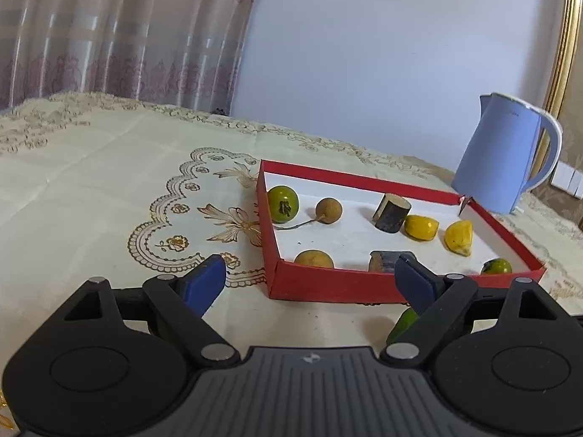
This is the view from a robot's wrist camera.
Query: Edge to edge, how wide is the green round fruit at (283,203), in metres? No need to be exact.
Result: The real width of the green round fruit at (283,203) is roughly 0.03m.
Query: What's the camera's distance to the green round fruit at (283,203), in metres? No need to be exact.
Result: The estimated depth of the green round fruit at (283,203) from the camera is 0.29m.
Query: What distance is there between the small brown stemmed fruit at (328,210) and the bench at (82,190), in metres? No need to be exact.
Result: The estimated distance from the bench at (82,190) to the small brown stemmed fruit at (328,210) is 0.25m.
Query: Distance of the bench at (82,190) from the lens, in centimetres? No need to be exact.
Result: Relative to the camera, the bench at (82,190) sits at a depth of 25cm.
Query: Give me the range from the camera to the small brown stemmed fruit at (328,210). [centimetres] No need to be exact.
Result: The small brown stemmed fruit at (328,210) is at a depth of 32cm.
